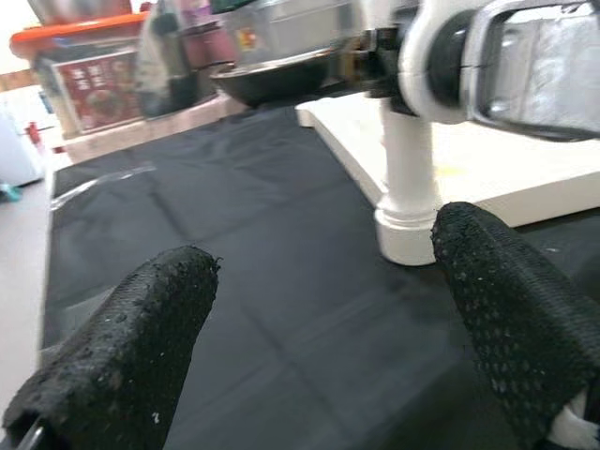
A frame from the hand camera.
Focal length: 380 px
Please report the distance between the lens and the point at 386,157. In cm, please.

27.6

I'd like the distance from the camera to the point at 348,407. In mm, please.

212

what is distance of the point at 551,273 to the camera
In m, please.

0.068

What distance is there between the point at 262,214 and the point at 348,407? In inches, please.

9.9

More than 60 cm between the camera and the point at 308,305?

no

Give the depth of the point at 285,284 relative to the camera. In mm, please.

314

